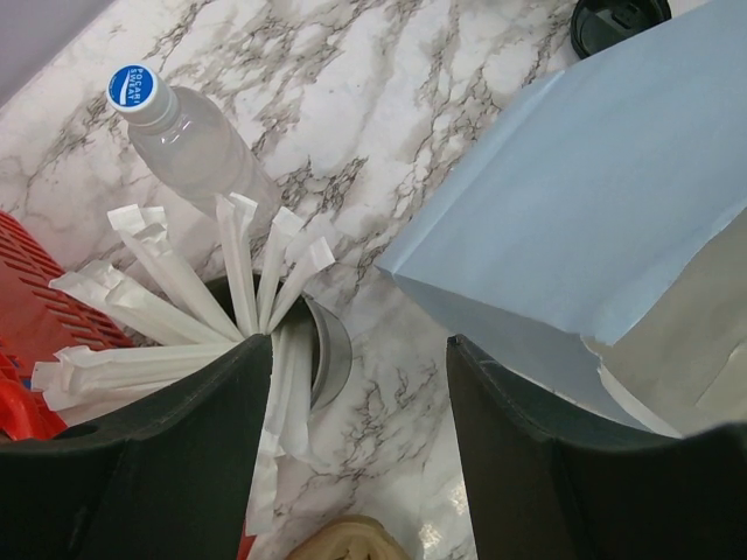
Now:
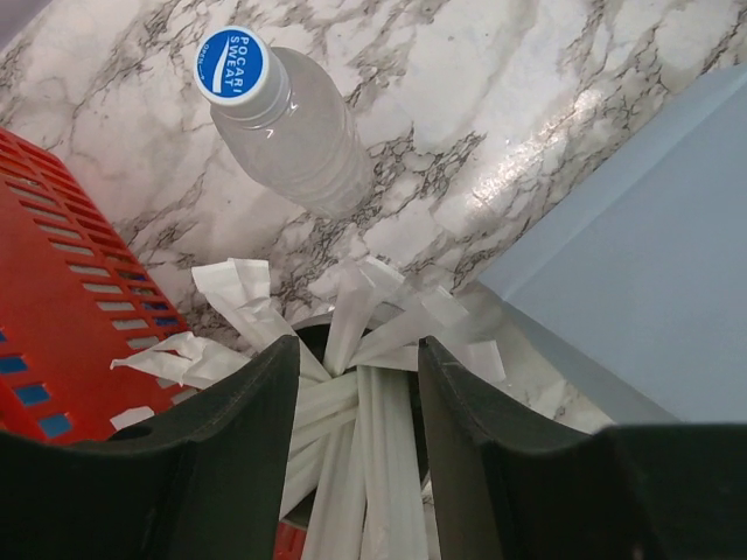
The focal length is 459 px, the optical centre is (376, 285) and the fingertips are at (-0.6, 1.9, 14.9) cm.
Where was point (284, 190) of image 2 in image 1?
[192, 194]
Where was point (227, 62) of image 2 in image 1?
[128, 85]
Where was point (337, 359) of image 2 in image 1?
[245, 316]
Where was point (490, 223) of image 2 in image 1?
[381, 224]
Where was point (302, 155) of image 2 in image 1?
[198, 158]
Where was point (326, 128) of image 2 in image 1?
[215, 139]
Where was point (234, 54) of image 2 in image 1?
[133, 79]
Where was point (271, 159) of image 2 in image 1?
[173, 161]
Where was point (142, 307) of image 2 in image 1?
[100, 333]
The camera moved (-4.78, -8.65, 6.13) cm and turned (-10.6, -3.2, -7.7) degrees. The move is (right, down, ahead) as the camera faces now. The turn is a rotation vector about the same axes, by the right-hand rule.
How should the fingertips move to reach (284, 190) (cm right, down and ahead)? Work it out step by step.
Match in image 1: (192, 194)
Lens distortion: small
Without the rotation = (192, 194) rotated by (10.6, 3.2, 7.7) degrees = (231, 81)
Shift in y = 81 - 190 = -109 px
Pixels from centre = 81 - 285 = -204 px
Depth = (focal length * move down - pixels from centre * move ahead) / shift = (459 * (-8.65) - (-204) * 6.13) / (-109) = (-3970.35 - (-1250.52)) / (-109) = -2719.83 / (-109) = 25.0 cm
Right of the camera = (x - centre x) * depth / focal length = (284 - 376) * 25.0 / 459 = -5.0 cm
Down from the camera = (y - centre y) * depth / focal length = (190 - 285) * 25.0 / 459 = -5.2 cm
Offset = (right, down, depth) - fingertips = (-5.0, -5.2, 25.0) - (-0.6, 1.9, 14.9) = (-4.4, -7.1, 10.1) cm
Would the fingertips close on that exact spot? no
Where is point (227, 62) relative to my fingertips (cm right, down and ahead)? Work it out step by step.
Match in image 1: (128, 85)
Lens distortion: small
Without the rotation = (128, 85) rotated by (10.6, 3.2, 7.7) degrees = (172, -52)
Shift in y = -52 - 62 = -114 px
Pixels from centre = -52 - 285 = -337 px
Depth = (focal length * move down - pixels from centre * move ahead) / shift = (459 * (-8.65) - (-337) * 6.13) / (-114) = (-3970.35 - (-2065.81)) / (-114) = -1904.54 / (-114) = 16.7 cm
Right of the camera = (x - centre x) * depth / focal length = (227 - 376) * 16.7 / 459 = -5.4 cm
Down from the camera = (y - centre y) * depth / focal length = (62 - 285) * 16.7 / 459 = -8.1 cm
Offset = (right, down, depth) - fingertips = (-5.4, -8.1, 16.7) - (-0.6, 1.9, 14.9) = (-4.8, -10.0, 1.8) cm
Would the fingertips close on that exact spot? no
